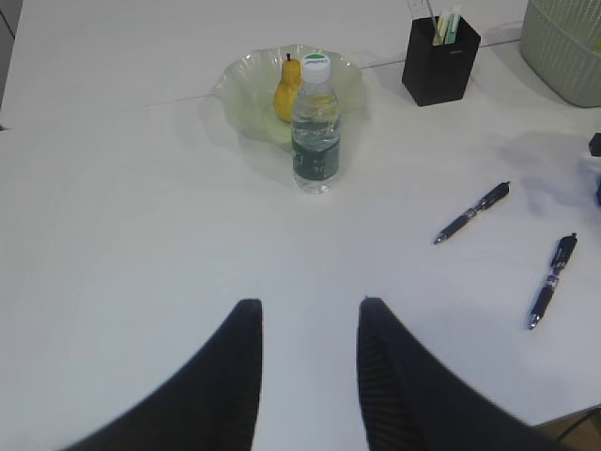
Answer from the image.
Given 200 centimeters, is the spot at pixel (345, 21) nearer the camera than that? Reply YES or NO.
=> YES.
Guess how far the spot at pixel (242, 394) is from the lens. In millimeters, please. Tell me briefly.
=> The spot at pixel (242, 394) sits 90 millimeters from the camera.
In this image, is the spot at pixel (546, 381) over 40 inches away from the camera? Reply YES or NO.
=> NO.
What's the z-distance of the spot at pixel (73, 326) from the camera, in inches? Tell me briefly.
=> Measured from the camera, the spot at pixel (73, 326) is 19.3 inches away.
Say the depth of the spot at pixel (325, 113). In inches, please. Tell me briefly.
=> The distance between the lens and the spot at pixel (325, 113) is 20.2 inches.
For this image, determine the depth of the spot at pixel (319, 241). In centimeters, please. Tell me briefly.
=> The distance between the lens and the spot at pixel (319, 241) is 55.3 centimeters.
